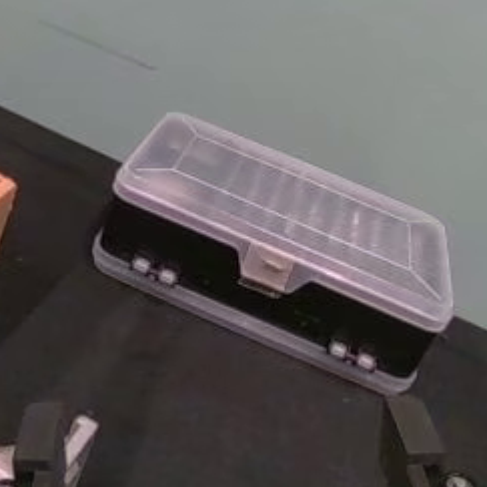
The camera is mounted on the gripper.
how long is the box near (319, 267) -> roughly 15 centimetres
